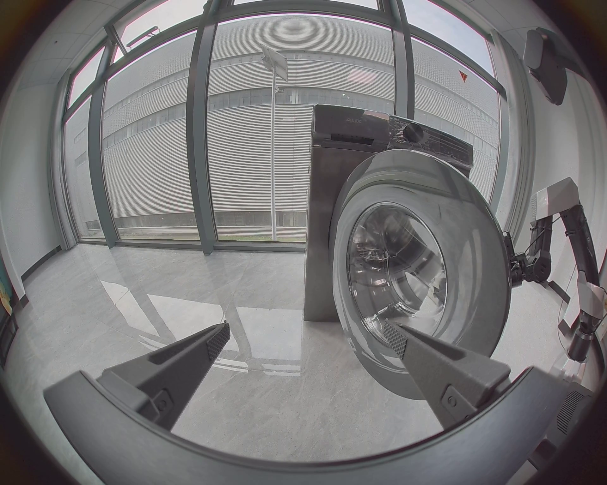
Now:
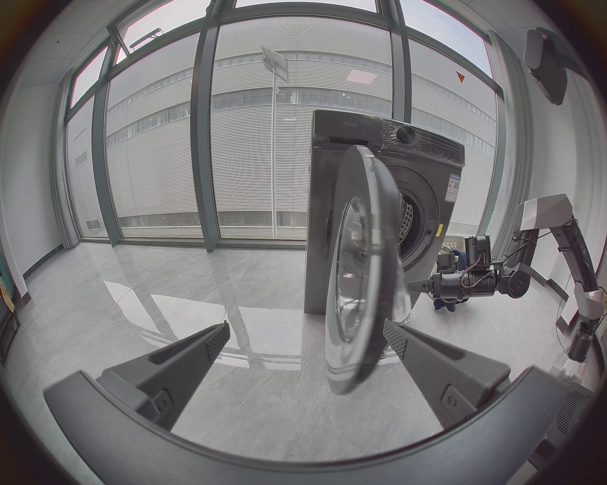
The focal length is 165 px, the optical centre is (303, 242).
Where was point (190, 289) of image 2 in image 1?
[186, 293]
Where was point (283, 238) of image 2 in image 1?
[282, 240]
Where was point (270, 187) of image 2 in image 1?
[269, 187]
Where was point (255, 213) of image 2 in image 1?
[254, 213]
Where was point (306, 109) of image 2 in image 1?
[306, 109]
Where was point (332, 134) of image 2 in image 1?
[333, 131]
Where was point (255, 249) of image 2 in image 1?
[254, 251]
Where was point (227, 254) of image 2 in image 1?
[225, 257]
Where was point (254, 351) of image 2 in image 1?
[255, 356]
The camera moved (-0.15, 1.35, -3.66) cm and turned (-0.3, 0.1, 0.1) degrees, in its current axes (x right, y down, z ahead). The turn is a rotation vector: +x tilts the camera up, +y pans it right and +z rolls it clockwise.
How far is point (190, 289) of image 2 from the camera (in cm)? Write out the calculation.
Match in image 1: (186, 293)
Lens distortion: too large to triangulate
Depth ≈ 87.1 cm
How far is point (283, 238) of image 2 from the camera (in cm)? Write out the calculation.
Match in image 1: (282, 240)
Lens distortion: small
Corrected for the turn = (282, 240) rotated by (0.3, -0.1, -0.1) degrees = (282, 239)
Parallax in x = 282 − 283 = -1 px, too small to triangulate
Depth ≈ 141.3 cm
